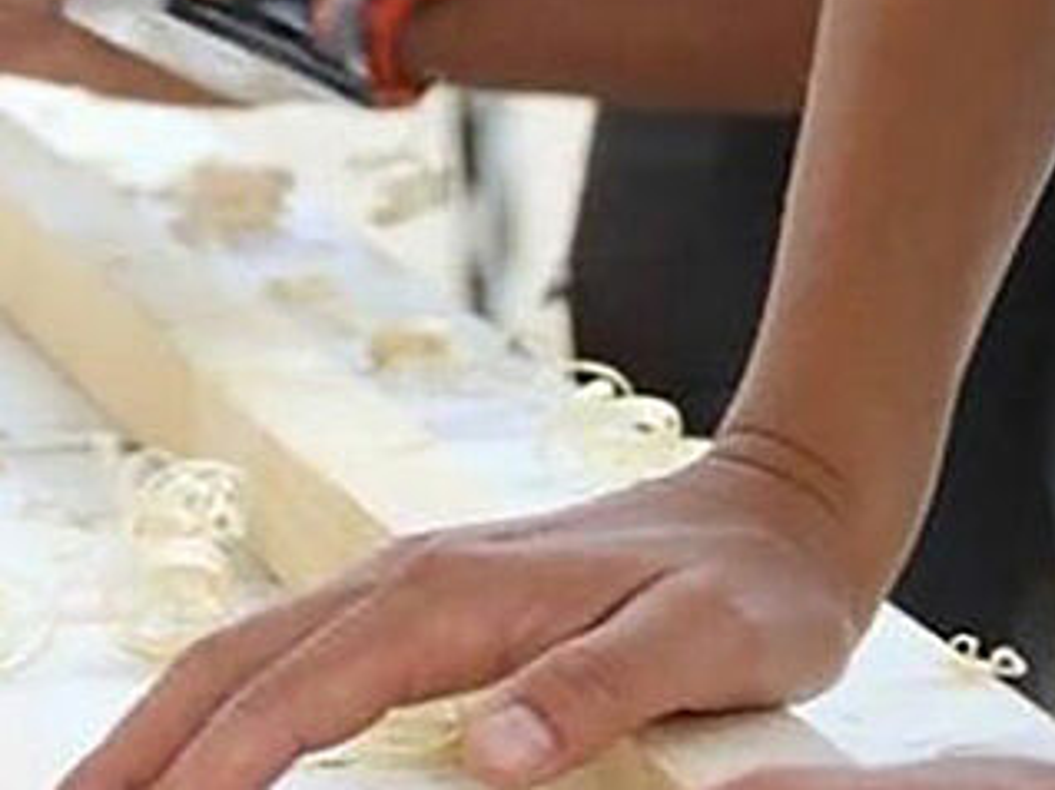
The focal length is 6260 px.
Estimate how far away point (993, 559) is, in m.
2.191
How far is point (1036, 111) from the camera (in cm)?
167.7
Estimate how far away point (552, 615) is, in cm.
158.4
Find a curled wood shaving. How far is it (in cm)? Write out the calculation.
Position in the image: (177, 552)
Edges: (164, 658), (187, 463)
Size in pixels = √((187 - 164)² + (658 - 463)²) = 196 px
Real size ≈ 5.5 cm
Depth = focal length × real size / size in pixels = 6260 × 5.5 / 196 = 175.7 cm
